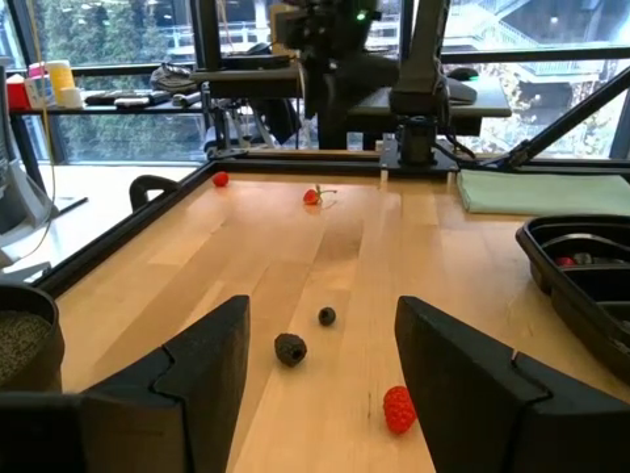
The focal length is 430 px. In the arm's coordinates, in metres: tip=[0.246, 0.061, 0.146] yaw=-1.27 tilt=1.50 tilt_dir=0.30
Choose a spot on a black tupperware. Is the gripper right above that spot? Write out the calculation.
Black tupperware: pixel (629, 296)
Going straight down, the gripper lands: below the picture
Error right in the picture: about 0.286 m
Error up in the picture: about 0.227 m
Picture right, in the arm's axes = (cos(yaw), sin(yaw)) = (cos(-1.27), sin(-1.27)) = (0.296, -0.955)
Picture up, in the arm's axes = (-sin(yaw), cos(yaw)) = (0.955, 0.296)
Move = error right * picture right + error up * picture up = 0.286 * (0.296, -0.955) + 0.227 * (0.955, 0.296) = (0.301, -0.206) m
New position = tip + move = (0.246, 0.061) + (0.301, -0.206) = (0.547, -0.145) m
Distance to move = sqrt(0.301^2 + (-0.206)^2) = 0.365 m
Lined up (within 0.02 m)? 0.365 >= 0.02, so no
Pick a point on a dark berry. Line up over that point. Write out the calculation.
Dark berry: pixel (326, 314)
Going straight down, the gripper lands: below the picture
Error right in the picture: about 0.020 m
Error up in the picture: about 0.239 m
Picture right, in the arm's axes = (cos(yaw), sin(yaw)) = (cos(-1.27), sin(-1.27)) = (0.296, -0.955)
Picture up, in the arm's axes = (-sin(yaw), cos(yaw)) = (0.955, 0.296)
Move = error right * picture right + error up * picture up = 0.020 * (0.296, -0.955) + 0.239 * (0.955, 0.296) = (0.234, 0.052) m
New position = tip + move = (0.246, 0.061) + (0.234, 0.052) = (0.480, 0.113) m
Distance to move = sqrt(0.234^2 + 0.052^2) = 0.240 m
Lined up before the move (within 0.02 m)? 0.240 >= 0.02, so no
